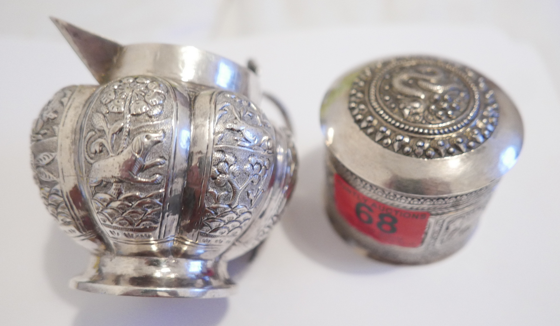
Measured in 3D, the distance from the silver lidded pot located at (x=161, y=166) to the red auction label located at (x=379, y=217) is 72mm.
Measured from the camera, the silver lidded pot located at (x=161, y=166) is 171mm away.
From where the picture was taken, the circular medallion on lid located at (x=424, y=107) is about 200mm away.
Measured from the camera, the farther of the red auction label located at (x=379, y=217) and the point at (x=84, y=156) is the red auction label located at (x=379, y=217).
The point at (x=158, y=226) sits 176mm from the camera.
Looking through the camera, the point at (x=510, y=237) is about 233mm away.
